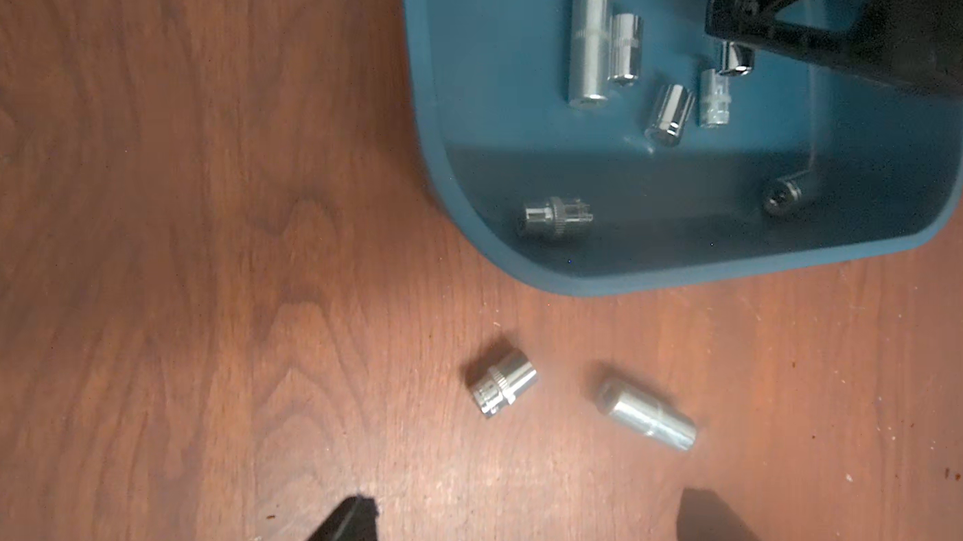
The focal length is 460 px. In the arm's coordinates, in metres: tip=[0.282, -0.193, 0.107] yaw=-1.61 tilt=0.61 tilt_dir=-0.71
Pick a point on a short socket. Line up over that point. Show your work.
Short socket: pixel (502, 385)
Where the gripper would land: (437, 377)
Gap right in the image ~ 0.022 m
Gap up in the image ~ -0.001 m
Image right, in the arm's axes = (cos(yaw), sin(yaw)) = (cos(-1.61), sin(-1.61)) = (-0.039, -0.999)
Image up, in the arm's axes = (-sin(yaw), cos(yaw)) = (0.999, -0.039)
Move = gap right * image right + gap up * image up = 0.022 * (-0.039, -0.999) + (-0.001) * (0.999, -0.039) = (-0.002, -0.022) m
Target = tip + move = (0.282, -0.193) + (-0.002, -0.022) = (0.280, -0.215) m
Distance to move = sqrt((-0.002)**2 + (-0.022)**2) = 0.022 m
Lined up already (within 0.02 m)? 0.022 >= 0.02, so no
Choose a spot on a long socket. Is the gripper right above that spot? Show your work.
Long socket: pixel (648, 413)
Where the gripper would land: (437, 377)
Gap right in the image ~ 0.090 m
Gap up in the image ~ -0.020 m
Image right, in the arm's axes = (cos(yaw), sin(yaw)) = (cos(-1.61), sin(-1.61)) = (-0.039, -0.999)
Image up, in the arm's axes = (-sin(yaw), cos(yaw)) = (0.999, -0.039)
Move = gap right * image right + gap up * image up = 0.090 * (-0.039, -0.999) + (-0.020) * (0.999, -0.039) = (-0.023, -0.089) m
Target = tip + move = (0.282, -0.193) + (-0.023, -0.089) = (0.259, -0.282) m
Distance to move = sqrt((-0.023)**2 + (-0.089)**2) = 0.092 m
Lined up (within 0.02 m)? 0.092 >= 0.02, so no
